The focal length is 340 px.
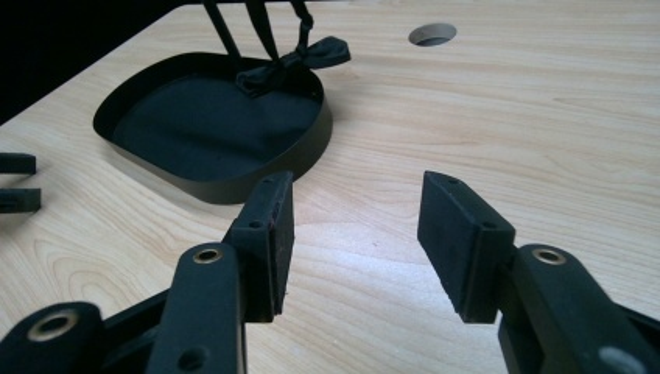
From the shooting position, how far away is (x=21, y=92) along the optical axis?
667 millimetres

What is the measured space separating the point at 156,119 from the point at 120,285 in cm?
21.4

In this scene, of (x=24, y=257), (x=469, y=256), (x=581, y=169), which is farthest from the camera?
(x=24, y=257)

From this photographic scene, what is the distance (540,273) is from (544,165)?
0.192m

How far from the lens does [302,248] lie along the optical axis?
0.746 feet

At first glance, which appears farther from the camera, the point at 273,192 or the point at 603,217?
the point at 603,217

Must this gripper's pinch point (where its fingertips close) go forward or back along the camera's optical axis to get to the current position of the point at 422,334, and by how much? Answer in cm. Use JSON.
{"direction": "forward", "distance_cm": 6.3}

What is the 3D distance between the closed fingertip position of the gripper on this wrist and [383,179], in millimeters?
140

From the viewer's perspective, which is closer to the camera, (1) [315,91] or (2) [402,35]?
(1) [315,91]

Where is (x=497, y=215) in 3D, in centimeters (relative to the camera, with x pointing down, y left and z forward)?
(0.7, -3.8, 7.7)

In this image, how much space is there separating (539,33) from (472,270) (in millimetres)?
337

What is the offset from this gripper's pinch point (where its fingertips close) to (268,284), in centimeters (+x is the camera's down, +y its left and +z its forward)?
(1.5, 2.2, -3.7)

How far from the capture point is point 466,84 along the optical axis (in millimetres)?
296

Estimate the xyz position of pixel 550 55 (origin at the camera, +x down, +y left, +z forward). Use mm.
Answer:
(-114, -193, 293)

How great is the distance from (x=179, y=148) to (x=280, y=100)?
11.3 cm

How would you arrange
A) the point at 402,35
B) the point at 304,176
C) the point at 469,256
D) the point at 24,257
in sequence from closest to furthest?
the point at 469,256, the point at 304,176, the point at 24,257, the point at 402,35

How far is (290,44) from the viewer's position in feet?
1.428

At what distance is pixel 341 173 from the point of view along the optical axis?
10.33 inches

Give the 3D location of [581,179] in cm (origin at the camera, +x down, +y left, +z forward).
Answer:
(-0.4, -15.7, 20.9)

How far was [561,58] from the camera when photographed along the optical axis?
0.287m

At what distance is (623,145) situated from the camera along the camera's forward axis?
0.711 feet

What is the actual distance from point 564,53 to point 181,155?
0.360 m

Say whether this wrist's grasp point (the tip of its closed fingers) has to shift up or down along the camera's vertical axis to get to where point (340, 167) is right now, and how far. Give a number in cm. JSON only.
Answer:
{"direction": "up", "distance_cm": 2.2}

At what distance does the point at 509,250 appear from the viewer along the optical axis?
0.073 meters

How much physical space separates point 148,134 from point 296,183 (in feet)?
0.684

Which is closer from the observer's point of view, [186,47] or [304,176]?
[304,176]

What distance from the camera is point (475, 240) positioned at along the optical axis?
0.073m
